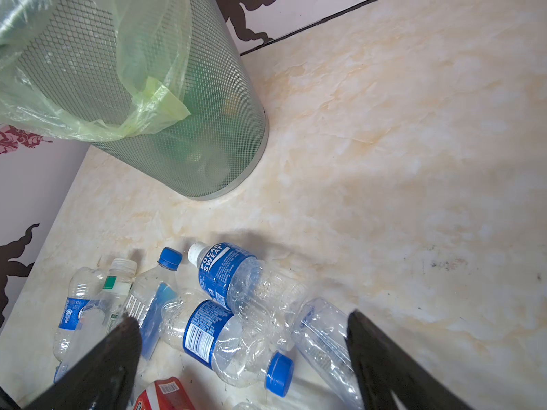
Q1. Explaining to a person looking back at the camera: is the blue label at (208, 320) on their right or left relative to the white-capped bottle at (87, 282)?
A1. left

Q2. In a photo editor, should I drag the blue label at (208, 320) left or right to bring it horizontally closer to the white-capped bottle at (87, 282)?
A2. left

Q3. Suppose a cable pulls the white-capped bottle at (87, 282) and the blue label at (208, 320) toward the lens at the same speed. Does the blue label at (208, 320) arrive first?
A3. yes

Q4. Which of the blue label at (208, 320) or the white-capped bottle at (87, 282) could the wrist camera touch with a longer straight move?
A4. the white-capped bottle

